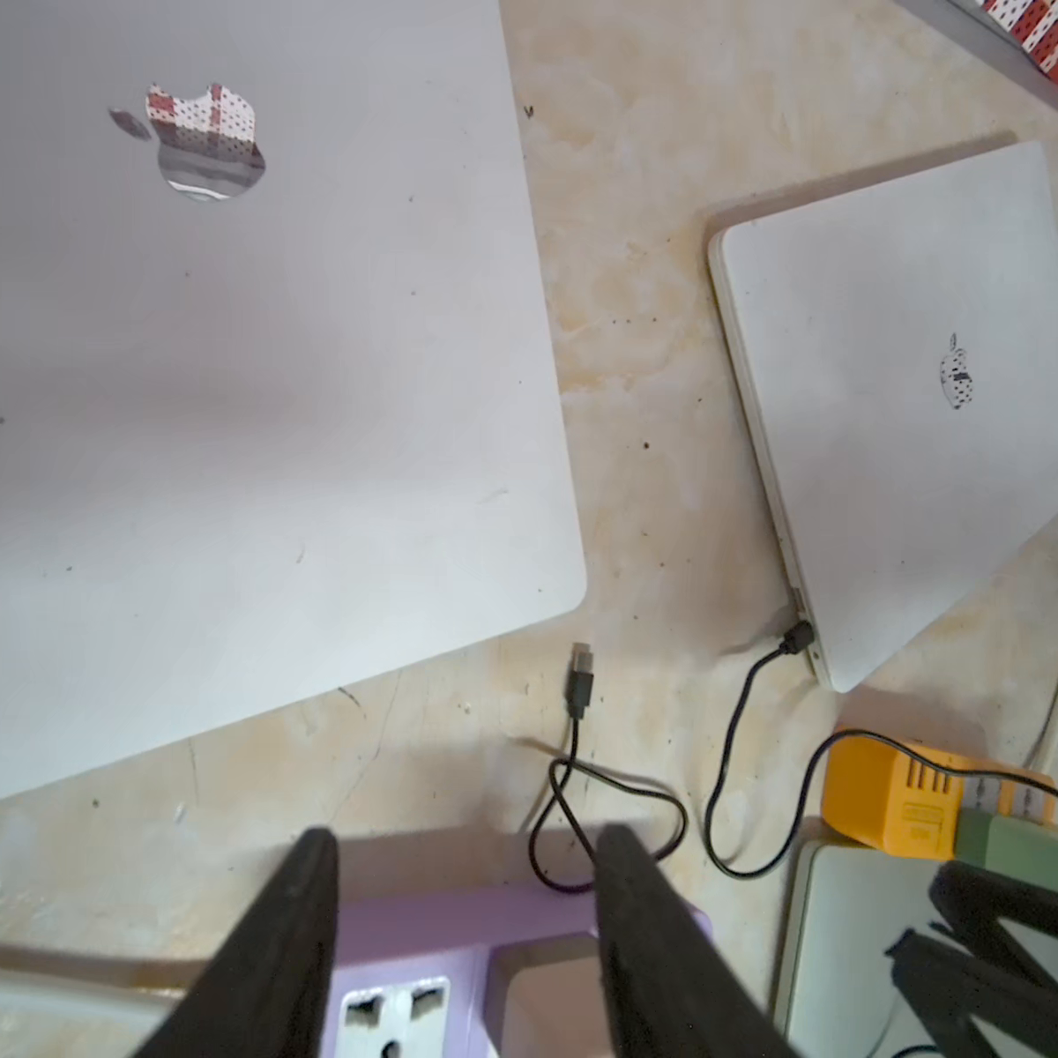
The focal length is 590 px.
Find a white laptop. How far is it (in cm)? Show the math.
Position in the image: (890, 295)
Opposite edges: (868, 187), (974, 589)
Size in the image = sqrt((974 - 868)**2 + (589 - 187)**2) = 416 px
True size ~ 21.1 cm
Depth = focal length * true size / size in the image = 590 * 21.1 / 416 = 29.9 cm
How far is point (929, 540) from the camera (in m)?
0.312
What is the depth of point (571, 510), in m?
0.216
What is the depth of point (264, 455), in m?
0.170
